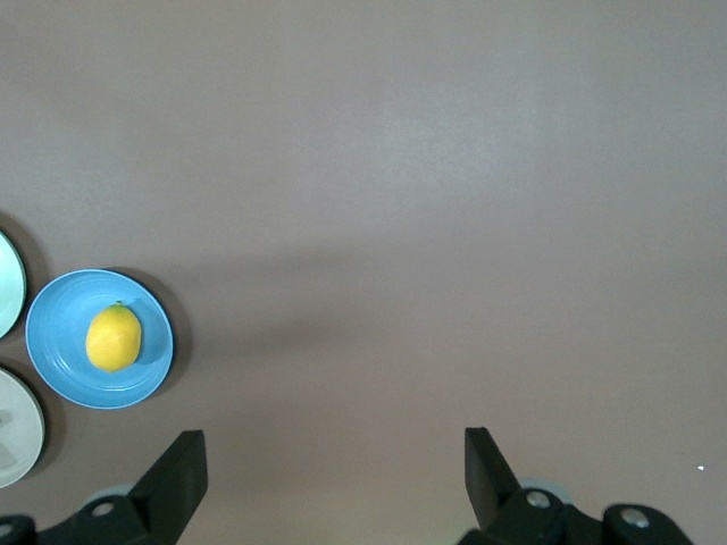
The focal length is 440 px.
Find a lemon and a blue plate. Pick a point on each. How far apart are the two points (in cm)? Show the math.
Lemon: at (115, 332), depth ≈ 56.0 cm
Blue plate: at (61, 312), depth ≈ 60.4 cm
Difference in the image plane ≈ 10.2 cm
Depth difference = 60.4 - 56.0 = 4.4 cm
Straight-line distance = sqrt(difference in the image plane^2 + depth difference^2) = sqrt(10.2^2 + 4.4^2) = 11.1 cm
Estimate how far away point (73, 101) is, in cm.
56.2
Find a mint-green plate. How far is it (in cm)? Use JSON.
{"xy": [11, 266], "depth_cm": 58.7}
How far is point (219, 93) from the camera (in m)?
0.559
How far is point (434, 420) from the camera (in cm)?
63.7
